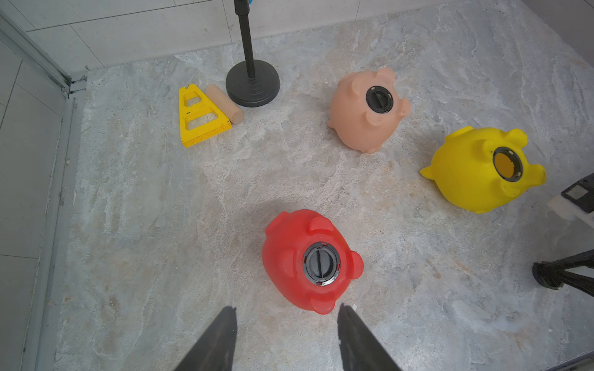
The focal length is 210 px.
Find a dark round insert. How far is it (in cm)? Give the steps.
Location: (380, 101)
Opposite edges: (369, 89), (390, 110)
Apparent span = sqrt((390 - 369)^2 + (110 - 89)^2) = 30 px
Physical span ≈ 4.4 cm
Depth = focal length * physical span / apparent span = 210 * 4.4 / 30 = 30.8 cm
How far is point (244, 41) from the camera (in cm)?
35.9
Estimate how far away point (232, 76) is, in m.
0.429
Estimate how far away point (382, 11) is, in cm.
52.6
